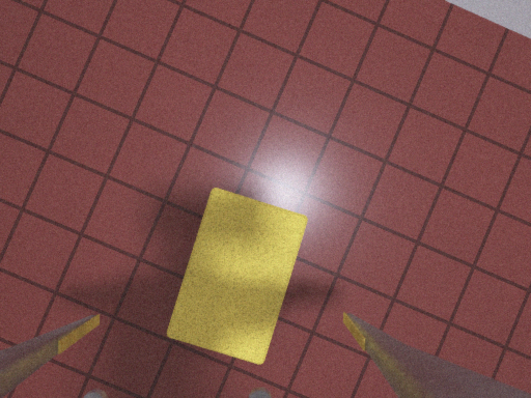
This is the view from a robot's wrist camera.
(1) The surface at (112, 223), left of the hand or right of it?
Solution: Left
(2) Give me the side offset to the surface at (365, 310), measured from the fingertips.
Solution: Right 10.3 cm
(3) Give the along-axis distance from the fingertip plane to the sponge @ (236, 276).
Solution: 7.6 cm
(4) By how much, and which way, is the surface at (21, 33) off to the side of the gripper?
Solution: Left 17.4 cm
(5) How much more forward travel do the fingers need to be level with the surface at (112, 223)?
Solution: 10.1 cm
